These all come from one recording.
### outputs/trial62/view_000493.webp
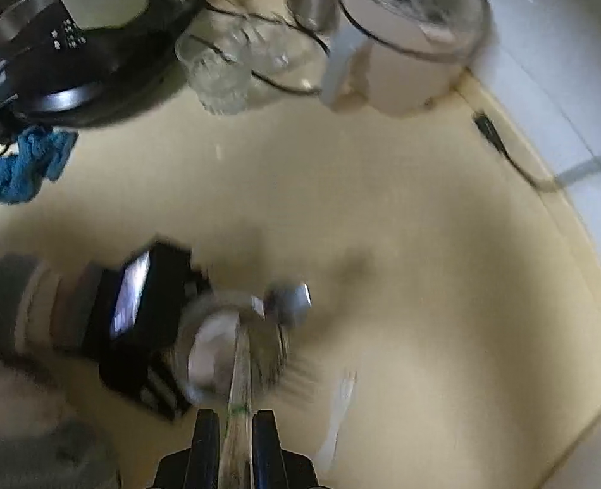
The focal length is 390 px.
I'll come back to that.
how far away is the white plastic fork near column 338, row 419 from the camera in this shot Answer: About 0.391 m.
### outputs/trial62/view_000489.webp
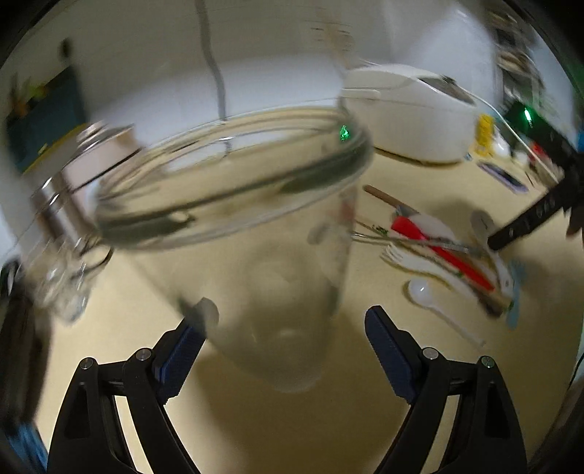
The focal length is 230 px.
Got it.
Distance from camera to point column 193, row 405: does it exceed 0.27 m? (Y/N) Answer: N.
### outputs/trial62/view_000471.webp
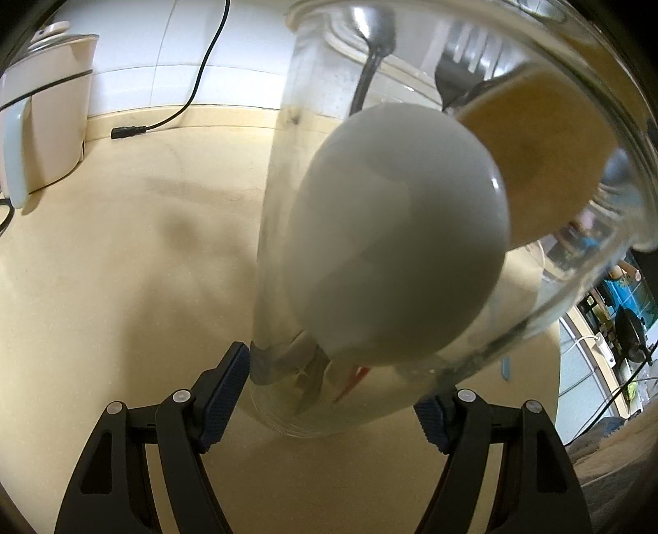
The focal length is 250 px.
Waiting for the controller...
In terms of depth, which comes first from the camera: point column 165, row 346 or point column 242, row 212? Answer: Point column 165, row 346.
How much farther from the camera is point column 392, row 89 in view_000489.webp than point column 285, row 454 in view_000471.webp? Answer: 0.214 m.
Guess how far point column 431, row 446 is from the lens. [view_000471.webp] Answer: About 0.125 m.
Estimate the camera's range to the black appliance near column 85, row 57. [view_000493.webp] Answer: About 0.408 m.
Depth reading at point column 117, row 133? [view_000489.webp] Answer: About 0.257 m.
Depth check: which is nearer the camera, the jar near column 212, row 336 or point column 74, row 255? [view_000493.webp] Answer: The jar near column 212, row 336.
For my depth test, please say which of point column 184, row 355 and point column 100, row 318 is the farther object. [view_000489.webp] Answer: Point column 100, row 318.
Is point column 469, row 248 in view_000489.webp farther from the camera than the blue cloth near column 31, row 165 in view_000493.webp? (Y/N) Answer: N.
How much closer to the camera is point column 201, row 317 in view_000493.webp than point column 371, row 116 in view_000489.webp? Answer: 0.145 m.
